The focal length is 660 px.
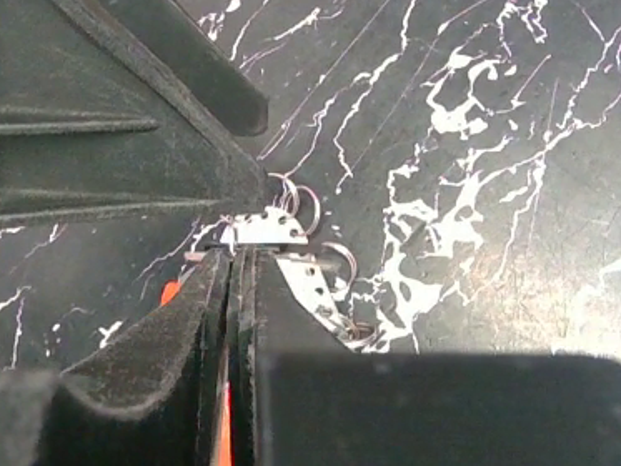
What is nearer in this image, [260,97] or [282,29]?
[260,97]

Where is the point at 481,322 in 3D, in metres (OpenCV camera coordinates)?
(0.072, 0.037, 0.283)

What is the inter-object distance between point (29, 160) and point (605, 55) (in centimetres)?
25.0

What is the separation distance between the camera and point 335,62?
0.323 metres

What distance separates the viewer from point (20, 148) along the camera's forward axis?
0.153 meters

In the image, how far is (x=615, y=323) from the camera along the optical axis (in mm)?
271

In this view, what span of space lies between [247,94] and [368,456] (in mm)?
202

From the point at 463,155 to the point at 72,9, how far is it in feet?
0.666

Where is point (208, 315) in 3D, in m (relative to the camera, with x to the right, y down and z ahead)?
(-0.016, 0.013, 0.106)

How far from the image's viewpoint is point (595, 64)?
0.293m

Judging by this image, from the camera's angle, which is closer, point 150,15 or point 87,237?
point 150,15

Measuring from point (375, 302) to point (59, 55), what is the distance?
18.7cm

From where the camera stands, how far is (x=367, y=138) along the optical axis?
0.311m

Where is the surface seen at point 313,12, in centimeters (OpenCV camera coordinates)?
(0.2, -11.4, 33.2)

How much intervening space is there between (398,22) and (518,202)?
0.347 feet

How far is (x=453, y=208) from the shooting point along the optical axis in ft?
0.968

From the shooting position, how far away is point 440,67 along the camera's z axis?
0.310 meters

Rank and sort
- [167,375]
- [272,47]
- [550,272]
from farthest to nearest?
1. [272,47]
2. [550,272]
3. [167,375]

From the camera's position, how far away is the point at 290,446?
0.135 ft

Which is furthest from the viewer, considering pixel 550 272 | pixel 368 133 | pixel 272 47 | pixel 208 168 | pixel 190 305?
pixel 272 47

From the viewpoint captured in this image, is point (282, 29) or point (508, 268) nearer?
point (508, 268)

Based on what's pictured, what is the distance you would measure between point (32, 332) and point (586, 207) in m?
0.272

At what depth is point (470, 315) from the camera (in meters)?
0.284
